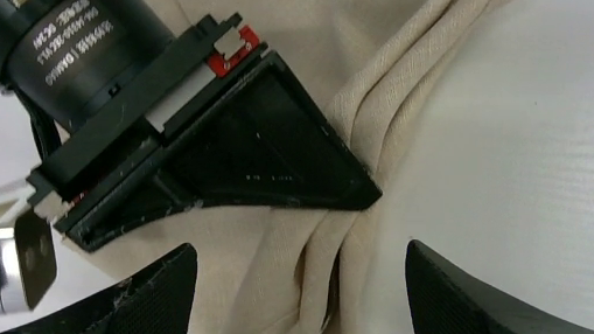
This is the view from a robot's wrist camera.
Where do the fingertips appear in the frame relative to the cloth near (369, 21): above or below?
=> Below
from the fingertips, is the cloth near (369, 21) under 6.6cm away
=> No
